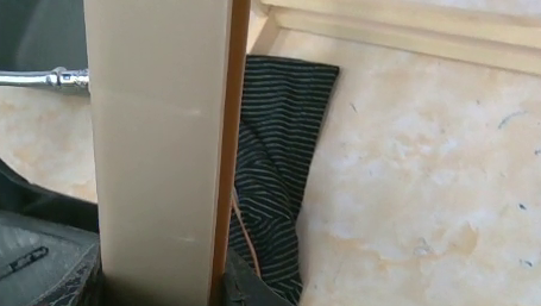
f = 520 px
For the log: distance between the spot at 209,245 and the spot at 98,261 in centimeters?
Just about 3.5 cm.

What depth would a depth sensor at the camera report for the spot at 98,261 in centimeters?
The camera is 11.9 cm from the spot at 98,261.

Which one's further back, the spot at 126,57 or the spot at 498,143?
That would be the spot at 498,143.

